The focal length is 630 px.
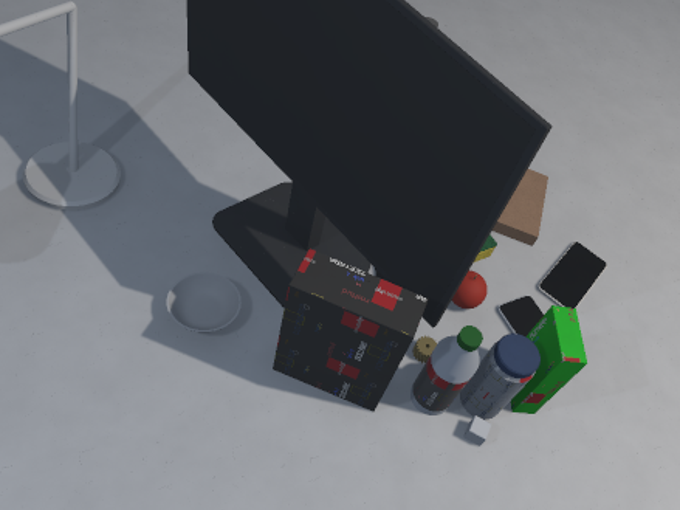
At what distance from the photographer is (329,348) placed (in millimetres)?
779

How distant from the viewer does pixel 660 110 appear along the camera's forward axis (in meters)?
1.457

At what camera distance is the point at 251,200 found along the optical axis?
1042 millimetres

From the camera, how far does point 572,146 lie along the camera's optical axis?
1.308m

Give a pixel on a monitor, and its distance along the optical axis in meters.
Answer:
[349, 113], 0.746 meters

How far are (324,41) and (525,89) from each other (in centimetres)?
81.4

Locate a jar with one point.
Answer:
(501, 375)

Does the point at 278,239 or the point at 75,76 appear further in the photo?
the point at 278,239

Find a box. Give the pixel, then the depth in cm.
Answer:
(555, 358), 78.8 cm

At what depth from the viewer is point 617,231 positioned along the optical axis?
3.855ft

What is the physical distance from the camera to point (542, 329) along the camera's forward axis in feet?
2.743

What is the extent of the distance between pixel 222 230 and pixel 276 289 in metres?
0.133

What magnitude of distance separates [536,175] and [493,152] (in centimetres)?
63.4

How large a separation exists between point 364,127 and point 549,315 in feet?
1.157

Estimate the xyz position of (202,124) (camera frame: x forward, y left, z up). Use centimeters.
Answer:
(114.0, 23.8, 22.5)

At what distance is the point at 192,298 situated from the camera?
0.919 m

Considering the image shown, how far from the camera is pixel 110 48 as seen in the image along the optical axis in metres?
1.214

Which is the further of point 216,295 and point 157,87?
point 157,87

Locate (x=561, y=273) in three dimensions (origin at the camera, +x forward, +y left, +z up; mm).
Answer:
(1071, -390, -32)

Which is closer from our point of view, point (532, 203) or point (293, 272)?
point (293, 272)

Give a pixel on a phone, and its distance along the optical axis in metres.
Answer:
(572,276), 1.072 metres
